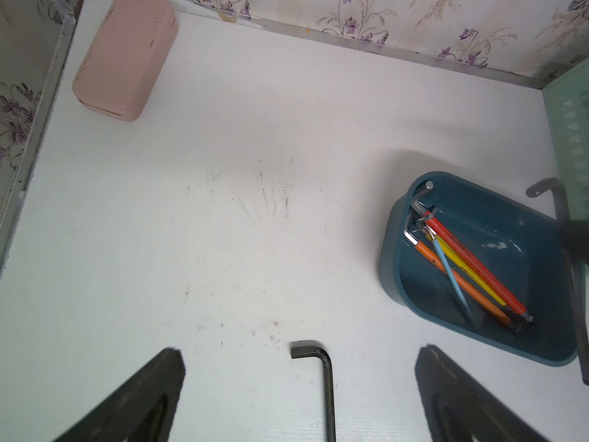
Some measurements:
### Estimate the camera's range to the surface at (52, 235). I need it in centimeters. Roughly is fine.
approximately 29 centimeters

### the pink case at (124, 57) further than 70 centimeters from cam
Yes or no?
no

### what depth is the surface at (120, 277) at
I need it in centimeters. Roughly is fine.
approximately 29 centimeters

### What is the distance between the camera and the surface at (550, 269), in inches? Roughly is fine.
approximately 13 inches

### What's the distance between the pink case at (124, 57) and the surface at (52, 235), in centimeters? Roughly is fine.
approximately 21 centimeters

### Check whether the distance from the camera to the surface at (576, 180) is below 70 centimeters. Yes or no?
yes

